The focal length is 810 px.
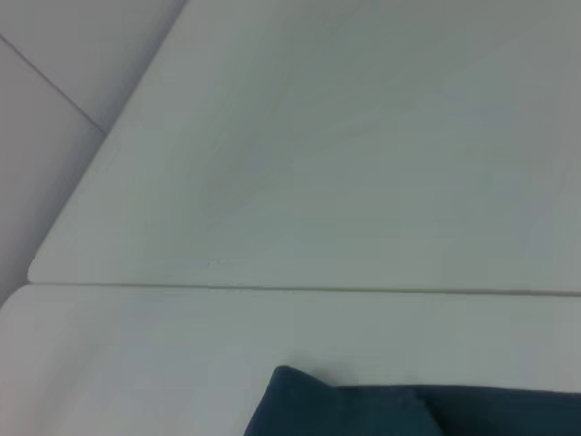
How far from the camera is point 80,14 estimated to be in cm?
95.8

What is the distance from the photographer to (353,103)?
70.9 centimetres

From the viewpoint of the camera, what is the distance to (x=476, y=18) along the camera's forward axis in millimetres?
677

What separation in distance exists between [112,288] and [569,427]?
18.48 inches

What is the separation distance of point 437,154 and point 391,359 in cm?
17.0

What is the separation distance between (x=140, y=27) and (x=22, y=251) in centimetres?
31.5

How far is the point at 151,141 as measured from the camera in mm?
903

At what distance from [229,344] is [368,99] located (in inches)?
9.59

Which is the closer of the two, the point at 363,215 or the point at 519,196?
the point at 519,196

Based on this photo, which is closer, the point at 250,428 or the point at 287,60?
the point at 250,428

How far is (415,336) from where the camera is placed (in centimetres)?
50.7

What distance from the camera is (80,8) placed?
0.957 meters

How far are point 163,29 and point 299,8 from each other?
24.3 centimetres

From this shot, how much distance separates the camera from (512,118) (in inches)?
22.73

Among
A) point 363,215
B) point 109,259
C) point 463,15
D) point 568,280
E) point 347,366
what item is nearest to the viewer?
point 568,280

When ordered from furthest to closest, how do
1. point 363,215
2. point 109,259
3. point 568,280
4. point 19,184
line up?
point 19,184, point 109,259, point 363,215, point 568,280

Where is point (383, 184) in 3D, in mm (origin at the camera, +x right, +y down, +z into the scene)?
(70, -26, 617)

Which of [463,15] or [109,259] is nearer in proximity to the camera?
[463,15]

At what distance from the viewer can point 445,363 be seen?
48.1 cm

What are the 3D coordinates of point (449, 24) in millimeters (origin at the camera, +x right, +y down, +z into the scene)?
(134, -163, 695)

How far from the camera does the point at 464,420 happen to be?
44.9cm

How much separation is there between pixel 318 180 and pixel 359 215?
0.071 metres

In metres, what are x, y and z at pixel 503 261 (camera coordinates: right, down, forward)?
(0.132, 0.027, 0.503)
